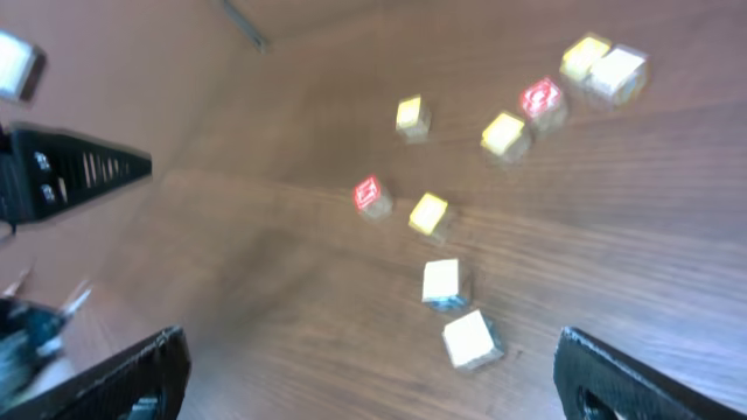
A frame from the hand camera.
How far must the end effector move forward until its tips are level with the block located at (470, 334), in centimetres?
Around 14 cm.

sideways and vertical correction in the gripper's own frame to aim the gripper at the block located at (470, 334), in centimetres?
7 cm to the right, 13 cm down.

